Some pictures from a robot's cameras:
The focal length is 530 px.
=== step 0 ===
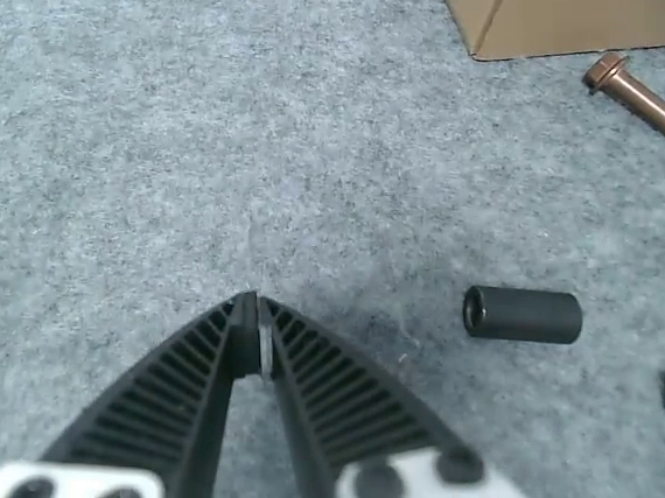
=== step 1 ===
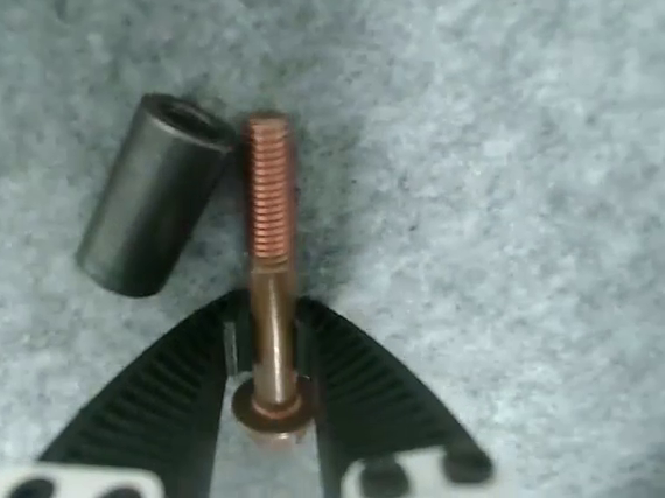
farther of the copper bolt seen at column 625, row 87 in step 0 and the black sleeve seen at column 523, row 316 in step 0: the copper bolt
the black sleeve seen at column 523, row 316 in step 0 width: 1.7 centimeters
